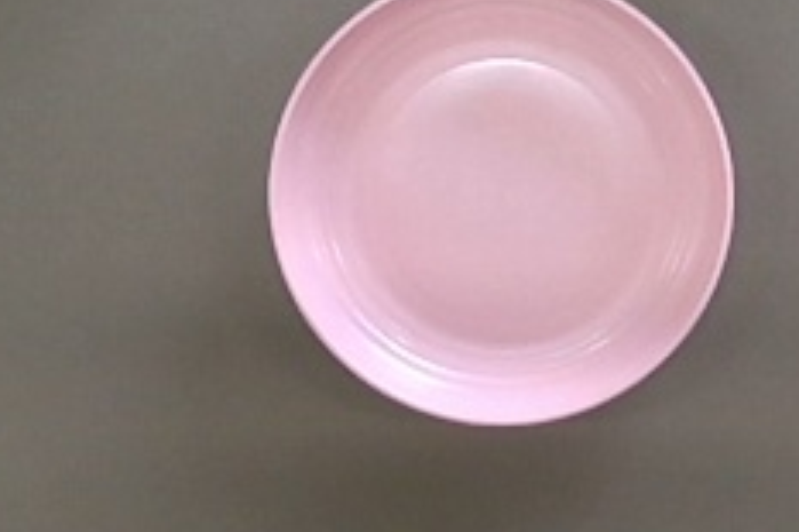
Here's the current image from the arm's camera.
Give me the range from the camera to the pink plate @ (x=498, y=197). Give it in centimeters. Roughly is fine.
Roughly 59 cm.
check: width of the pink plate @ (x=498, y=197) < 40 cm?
yes
